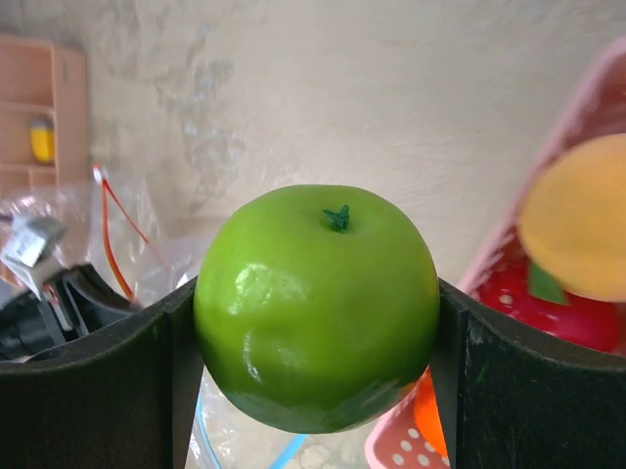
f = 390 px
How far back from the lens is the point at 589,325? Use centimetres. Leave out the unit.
20.2
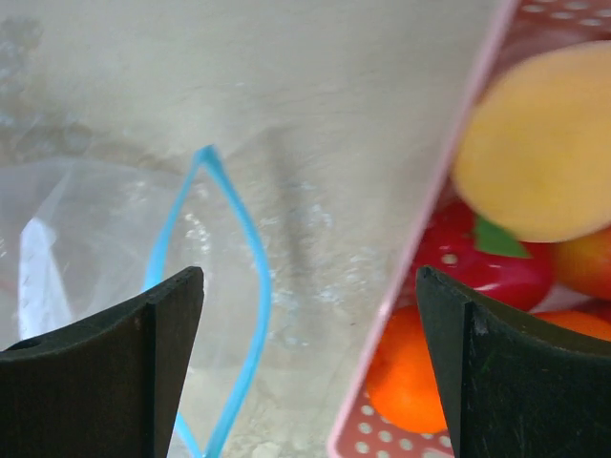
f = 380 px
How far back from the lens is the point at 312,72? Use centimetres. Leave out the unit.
24.9
